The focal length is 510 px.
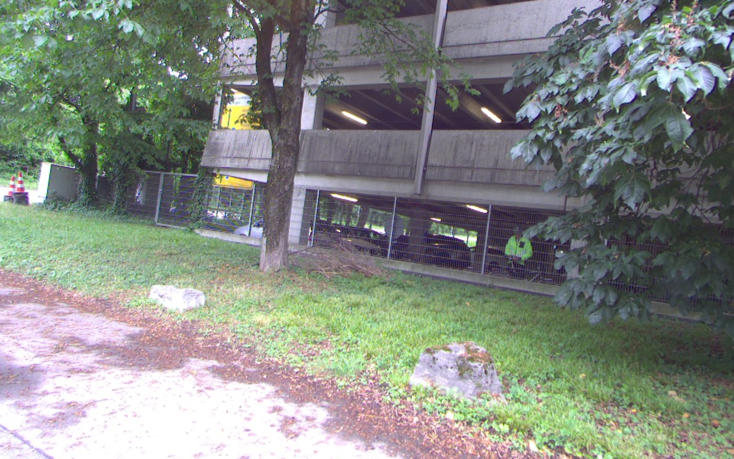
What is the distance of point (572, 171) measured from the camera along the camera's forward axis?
4.94 meters

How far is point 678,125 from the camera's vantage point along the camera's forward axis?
8.67 ft

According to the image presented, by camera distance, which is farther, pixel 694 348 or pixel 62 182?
pixel 62 182

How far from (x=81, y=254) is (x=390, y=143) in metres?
7.30

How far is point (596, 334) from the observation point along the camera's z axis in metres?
6.58

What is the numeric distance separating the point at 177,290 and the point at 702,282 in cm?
562

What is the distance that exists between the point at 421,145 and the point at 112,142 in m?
11.4

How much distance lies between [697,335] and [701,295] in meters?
3.82

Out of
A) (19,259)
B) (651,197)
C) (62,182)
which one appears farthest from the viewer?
(62,182)

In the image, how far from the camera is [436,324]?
6204 millimetres

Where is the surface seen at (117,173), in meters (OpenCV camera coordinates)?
(-9.23, -2.00, 19.37)

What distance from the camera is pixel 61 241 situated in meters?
10.9

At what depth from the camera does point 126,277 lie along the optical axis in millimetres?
7930

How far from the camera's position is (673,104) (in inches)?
107

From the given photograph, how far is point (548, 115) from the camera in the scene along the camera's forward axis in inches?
172

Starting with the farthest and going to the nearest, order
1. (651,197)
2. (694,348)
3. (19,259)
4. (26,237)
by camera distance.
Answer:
1. (26,237)
2. (19,259)
3. (694,348)
4. (651,197)

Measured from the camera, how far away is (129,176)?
1931 centimetres

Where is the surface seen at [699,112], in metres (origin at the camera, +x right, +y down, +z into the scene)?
(1.90, -0.64, 2.89)

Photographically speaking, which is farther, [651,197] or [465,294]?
[465,294]

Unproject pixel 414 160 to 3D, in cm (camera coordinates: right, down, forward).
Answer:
(117, -163, 1268)

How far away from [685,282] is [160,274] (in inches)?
276

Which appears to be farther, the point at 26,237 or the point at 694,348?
the point at 26,237

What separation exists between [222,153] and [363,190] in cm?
555
